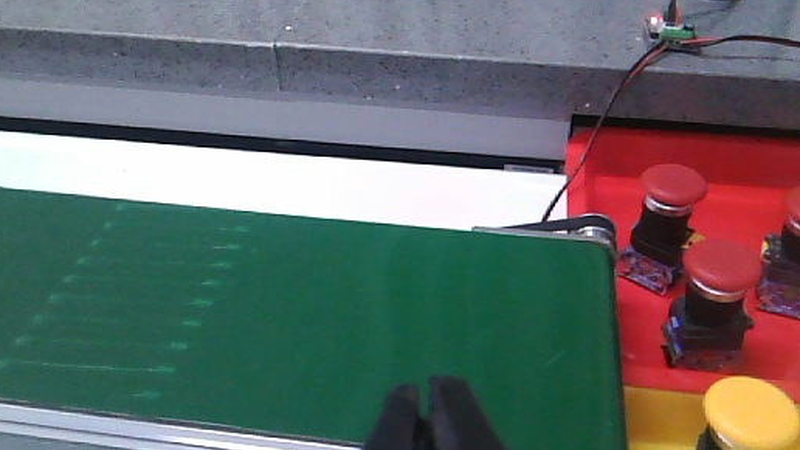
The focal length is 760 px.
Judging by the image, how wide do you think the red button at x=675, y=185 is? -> 3.5 centimetres
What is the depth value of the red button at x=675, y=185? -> 44.5 centimetres
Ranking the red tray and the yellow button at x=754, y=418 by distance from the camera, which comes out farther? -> The red tray
